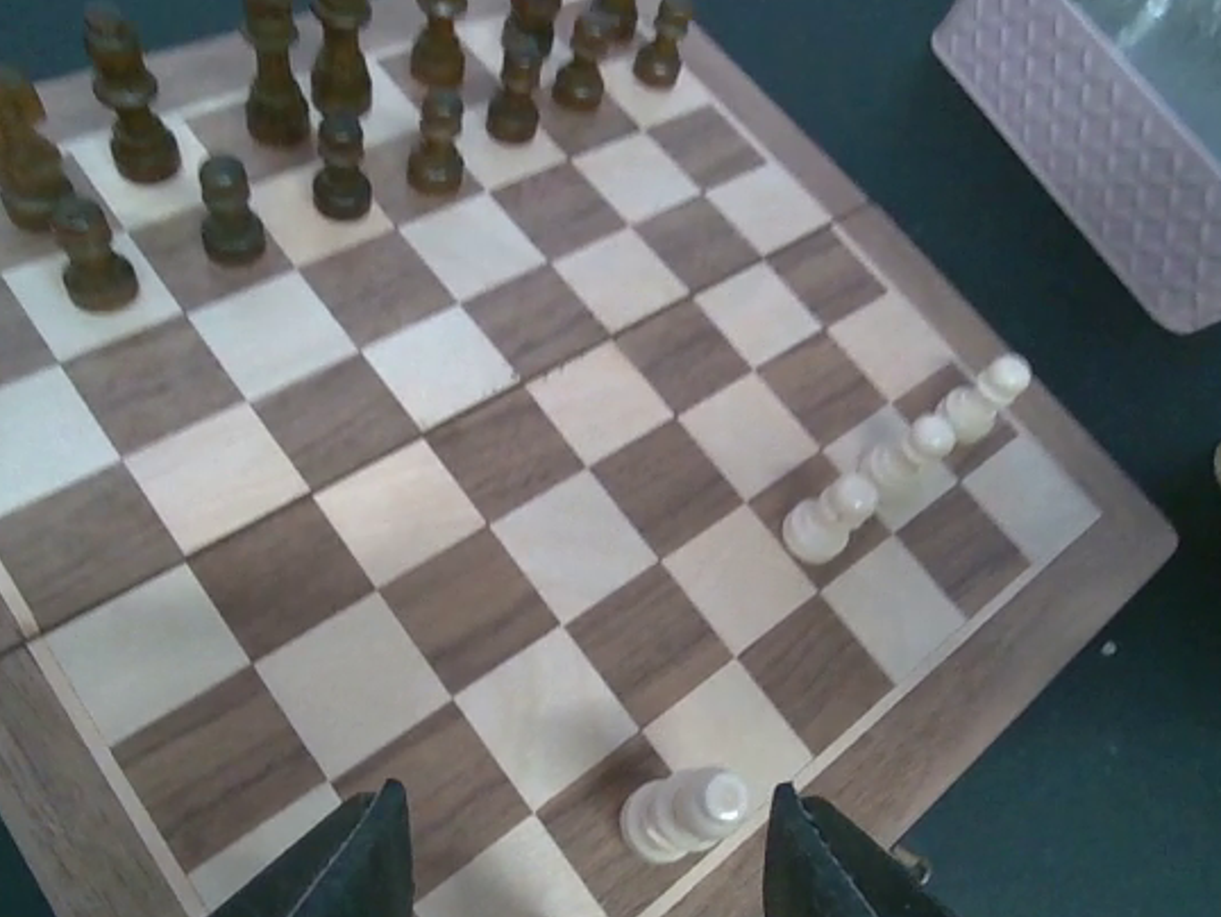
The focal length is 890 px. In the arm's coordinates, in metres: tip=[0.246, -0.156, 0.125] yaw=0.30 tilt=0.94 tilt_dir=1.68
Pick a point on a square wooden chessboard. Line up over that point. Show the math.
Square wooden chessboard: pixel (414, 500)
Going straight down, the gripper lands at: (475, 908)
Error right in the image ≈ -0.022 m
Error up in the image ≈ 0.088 m
Image right, in the arm's axes = (cos(yaw), sin(yaw)) = (cos(0.30), sin(0.30)) = (0.955, 0.296)
Image up, in the arm's axes = (-sin(yaw), cos(yaw)) = (-0.296, 0.955)
Move = error right · image right + error up · image up = -0.022 · (0.955, 0.296) + 0.088 · (-0.296, 0.955) = (-0.047, 0.078) m
New position = tip + move = (0.246, -0.156) + (-0.047, 0.078) = (0.199, -0.078) m
Length of the move = √((-0.047)² + 0.078²) = 0.091 m
Already lined up (within 0.02 m)? 0.091 ≥ 0.02, so no
